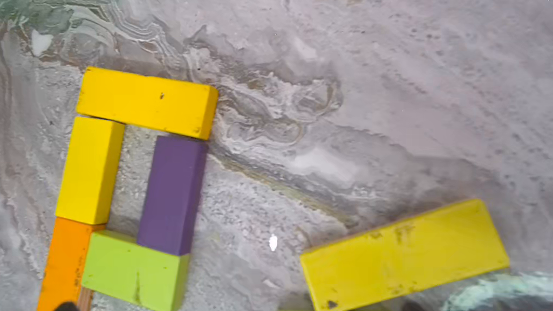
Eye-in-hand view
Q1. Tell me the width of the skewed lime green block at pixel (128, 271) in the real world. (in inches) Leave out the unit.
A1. 1.1

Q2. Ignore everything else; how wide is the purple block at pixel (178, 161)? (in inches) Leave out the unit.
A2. 1.0

